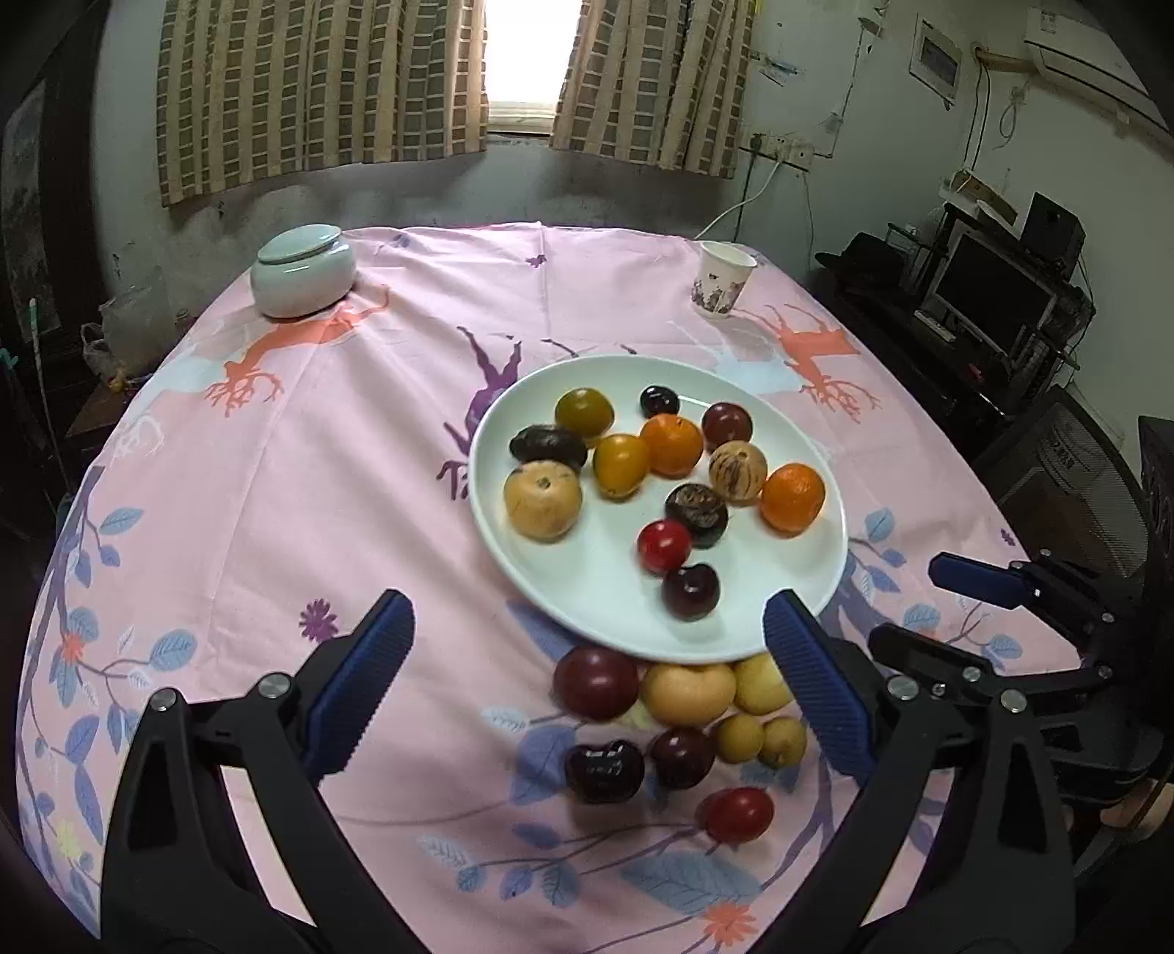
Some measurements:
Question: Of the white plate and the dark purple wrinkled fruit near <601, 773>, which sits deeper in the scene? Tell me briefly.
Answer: It's the white plate.

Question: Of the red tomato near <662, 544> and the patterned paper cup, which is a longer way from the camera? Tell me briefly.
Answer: The patterned paper cup, it's more distant.

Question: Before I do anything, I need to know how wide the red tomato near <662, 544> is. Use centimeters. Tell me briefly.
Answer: That'd be about 3 centimeters.

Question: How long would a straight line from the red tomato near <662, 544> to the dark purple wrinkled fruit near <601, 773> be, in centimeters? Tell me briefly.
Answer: About 13 centimeters apart.

